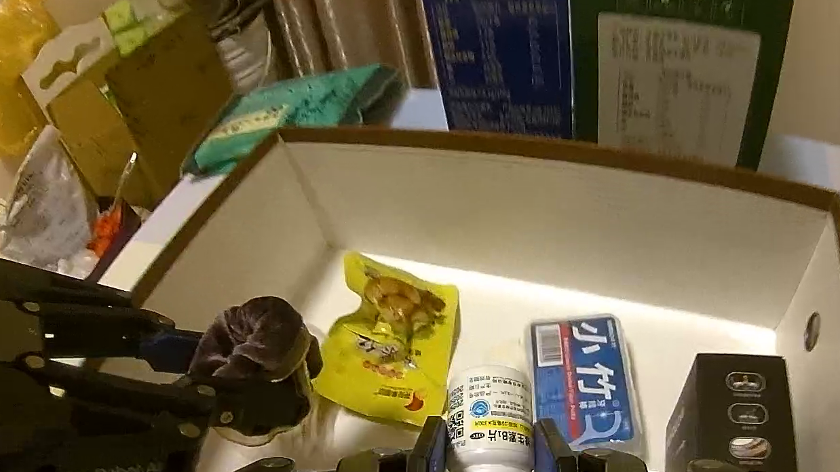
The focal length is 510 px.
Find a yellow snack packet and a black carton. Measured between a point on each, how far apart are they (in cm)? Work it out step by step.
Yellow snack packet: at (392, 355), depth ≈ 29.9 cm
Black carton: at (735, 416), depth ≈ 18.5 cm
Offset across the image ≈ 15.8 cm
Depth offset = 29.9 - 18.5 = 11.4 cm
Total distance = sqrt(offset across the image^2 + depth offset^2) = sqrt(15.8^2 + 11.4^2) = 19.5 cm
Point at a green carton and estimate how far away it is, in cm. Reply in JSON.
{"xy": [680, 30], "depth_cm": 23.5}
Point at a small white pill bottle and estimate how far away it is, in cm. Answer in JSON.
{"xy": [490, 426], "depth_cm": 13.3}
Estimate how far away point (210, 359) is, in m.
0.18
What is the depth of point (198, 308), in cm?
27.1
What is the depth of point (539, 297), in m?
0.33
